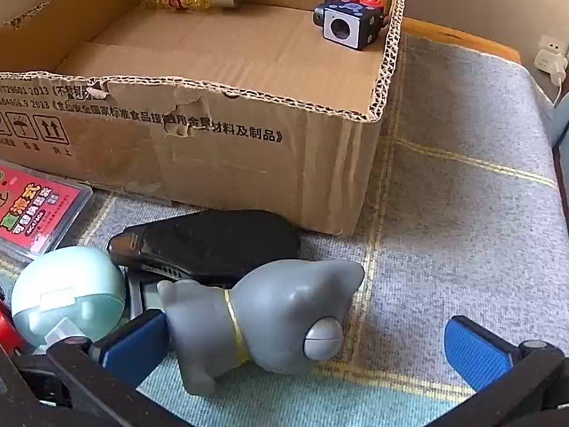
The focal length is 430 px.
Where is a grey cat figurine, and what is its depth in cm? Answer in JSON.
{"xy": [280, 319], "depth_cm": 14.0}
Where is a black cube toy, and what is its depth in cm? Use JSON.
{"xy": [350, 19], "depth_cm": 29.1}
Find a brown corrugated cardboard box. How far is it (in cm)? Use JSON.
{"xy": [226, 109], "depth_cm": 16.2}
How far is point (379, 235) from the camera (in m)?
0.218
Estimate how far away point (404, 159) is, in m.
0.257
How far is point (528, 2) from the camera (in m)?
0.862
